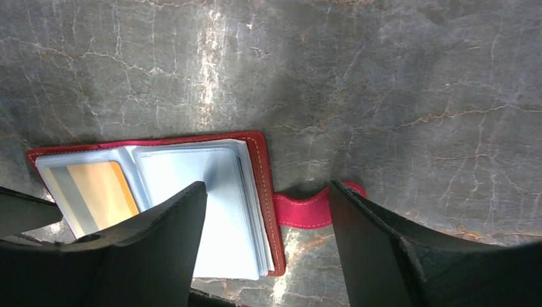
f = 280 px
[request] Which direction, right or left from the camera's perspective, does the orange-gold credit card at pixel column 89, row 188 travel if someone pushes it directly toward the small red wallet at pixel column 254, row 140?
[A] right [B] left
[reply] A
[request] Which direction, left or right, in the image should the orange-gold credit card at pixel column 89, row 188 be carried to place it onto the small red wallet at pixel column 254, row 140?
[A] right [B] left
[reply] A
